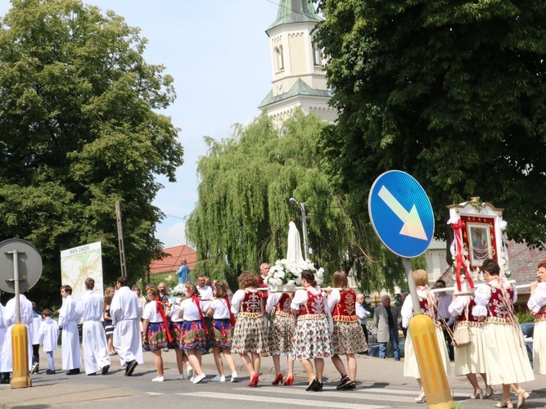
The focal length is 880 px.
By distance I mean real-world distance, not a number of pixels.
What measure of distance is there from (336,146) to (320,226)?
42.3 ft

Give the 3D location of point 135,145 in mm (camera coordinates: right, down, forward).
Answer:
(-6206, -2678, 39561)

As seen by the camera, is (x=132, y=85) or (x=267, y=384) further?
(x=132, y=85)

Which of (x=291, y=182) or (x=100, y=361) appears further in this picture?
(x=291, y=182)

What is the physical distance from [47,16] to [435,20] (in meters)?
25.9

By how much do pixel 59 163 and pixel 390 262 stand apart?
641 inches

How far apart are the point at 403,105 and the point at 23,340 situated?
12354mm

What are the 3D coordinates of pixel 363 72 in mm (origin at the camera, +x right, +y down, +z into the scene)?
(2393, -3482, 23152)

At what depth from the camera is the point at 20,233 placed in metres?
39.1

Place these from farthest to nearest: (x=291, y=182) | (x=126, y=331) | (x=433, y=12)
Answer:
(x=291, y=182) → (x=433, y=12) → (x=126, y=331)

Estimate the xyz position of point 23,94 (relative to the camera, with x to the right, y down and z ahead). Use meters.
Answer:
(-11.07, -4.88, 38.82)

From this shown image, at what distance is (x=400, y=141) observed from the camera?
23.3 meters

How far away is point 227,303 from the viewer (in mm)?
15375

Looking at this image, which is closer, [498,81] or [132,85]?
[498,81]

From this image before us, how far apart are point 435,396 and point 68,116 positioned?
117 feet

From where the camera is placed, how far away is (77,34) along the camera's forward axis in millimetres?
42588

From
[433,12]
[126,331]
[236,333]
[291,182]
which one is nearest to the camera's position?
[236,333]

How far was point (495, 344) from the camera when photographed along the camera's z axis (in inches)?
417

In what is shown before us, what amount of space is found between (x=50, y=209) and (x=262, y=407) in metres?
29.3

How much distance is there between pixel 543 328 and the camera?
34.9 feet

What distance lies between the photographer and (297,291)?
12755mm

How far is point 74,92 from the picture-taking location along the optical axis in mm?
40498

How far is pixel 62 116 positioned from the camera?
135 ft
